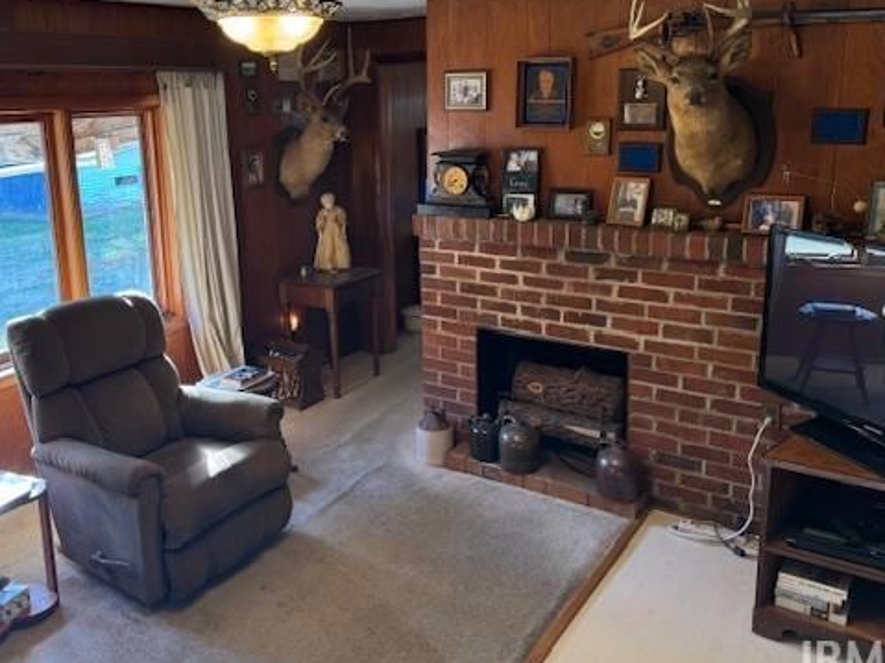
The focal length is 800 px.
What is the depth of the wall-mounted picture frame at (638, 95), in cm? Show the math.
Endpoints: (635, 68), (635, 130)
Physical span ~ 26.6 cm
Span in pixels = 130 - 68 = 62 px
Depth = focal length * physical span / span in pixels = 800 * 26.6 / 62 = 343.2 cm
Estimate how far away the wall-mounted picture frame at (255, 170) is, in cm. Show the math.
Endpoints: (254, 149), (254, 187)
Physical span ~ 24.3 cm
Span in pixels = 187 - 149 = 38 px
Depth = focal length * physical span / span in pixels = 800 * 24.3 / 38 = 511.6 cm
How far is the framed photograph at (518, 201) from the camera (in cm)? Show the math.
Endpoints: (501, 204), (537, 203)
Physical span ~ 16.9 cm
Span in pixels = sqrt((537 - 501)**2 + (204 - 203)**2) = 36 px
Depth = focal length * physical span / span in pixels = 800 * 16.9 / 36 = 375.6 cm
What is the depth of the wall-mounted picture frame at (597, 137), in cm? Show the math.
Endpoints: (598, 118), (598, 156)
Physical span ~ 16.8 cm
Span in pixels = 156 - 118 = 38 px
Depth = focal length * physical span / span in pixels = 800 * 16.8 / 38 = 353.7 cm
